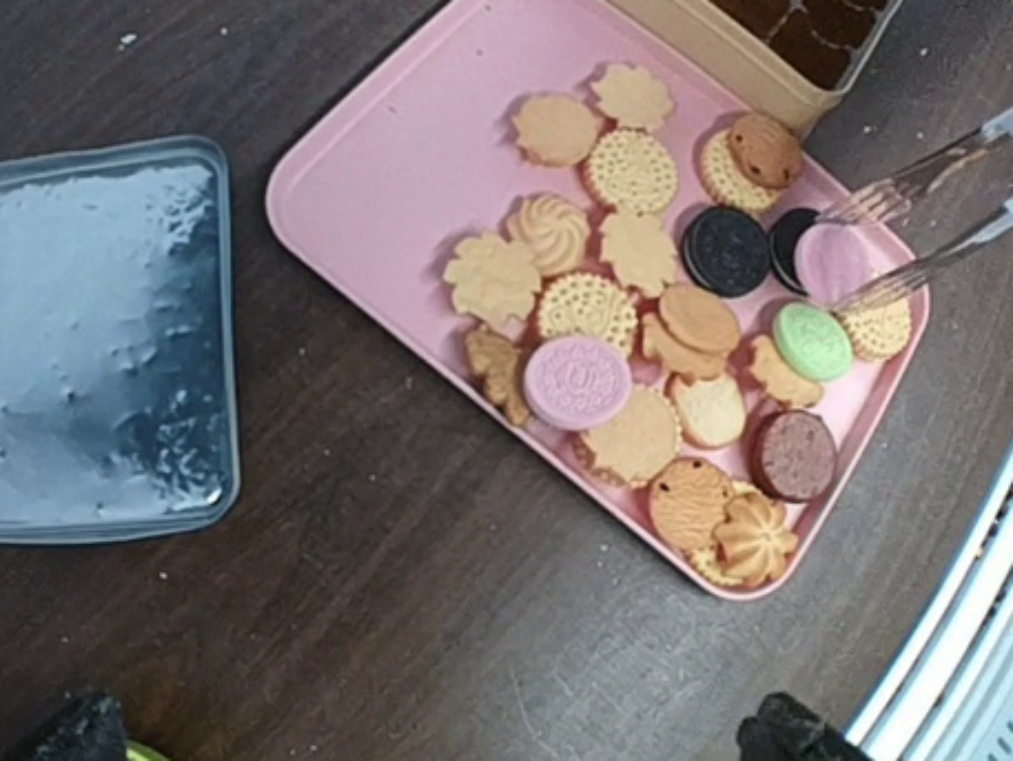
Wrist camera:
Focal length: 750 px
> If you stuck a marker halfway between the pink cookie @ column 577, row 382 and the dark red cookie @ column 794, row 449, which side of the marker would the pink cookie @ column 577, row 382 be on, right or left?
Left
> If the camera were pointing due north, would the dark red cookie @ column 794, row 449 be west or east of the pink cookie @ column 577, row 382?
East
